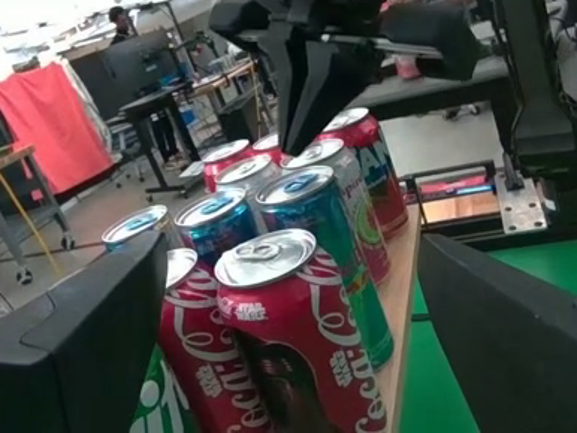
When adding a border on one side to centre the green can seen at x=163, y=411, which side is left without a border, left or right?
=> right
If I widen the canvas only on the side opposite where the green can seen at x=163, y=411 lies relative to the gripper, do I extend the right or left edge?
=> right
